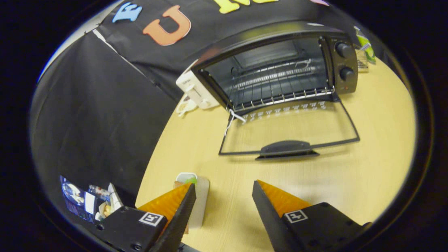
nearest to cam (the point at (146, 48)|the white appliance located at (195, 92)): The white appliance located at (195, 92).
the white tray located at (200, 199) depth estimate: 21.5 centimetres.
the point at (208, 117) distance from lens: 44.1 centimetres.
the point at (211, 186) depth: 24.9 centimetres.
